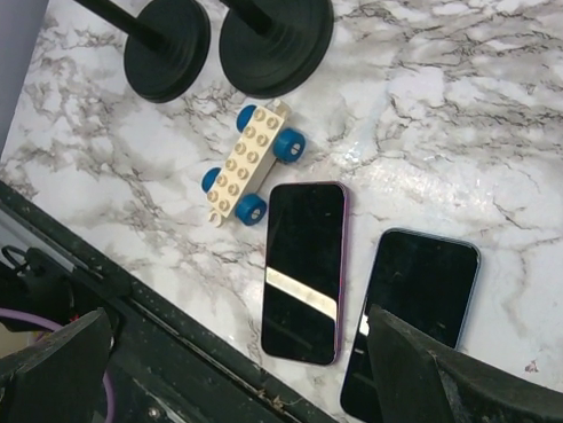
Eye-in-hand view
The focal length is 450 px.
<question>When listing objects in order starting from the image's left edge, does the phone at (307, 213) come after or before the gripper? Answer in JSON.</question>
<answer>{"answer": "after"}</answer>
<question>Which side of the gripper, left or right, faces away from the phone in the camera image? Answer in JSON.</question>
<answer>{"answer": "left"}</answer>
